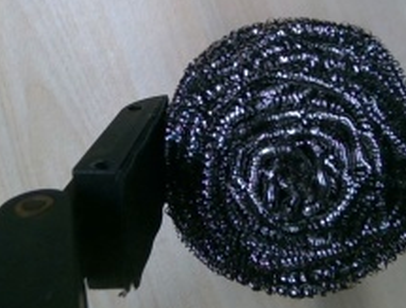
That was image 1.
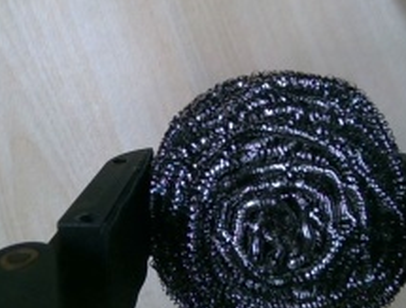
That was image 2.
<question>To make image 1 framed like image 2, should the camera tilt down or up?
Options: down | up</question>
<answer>up</answer>
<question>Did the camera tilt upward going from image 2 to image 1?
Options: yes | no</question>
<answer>no</answer>
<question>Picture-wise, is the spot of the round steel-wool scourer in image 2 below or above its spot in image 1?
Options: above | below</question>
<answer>below</answer>
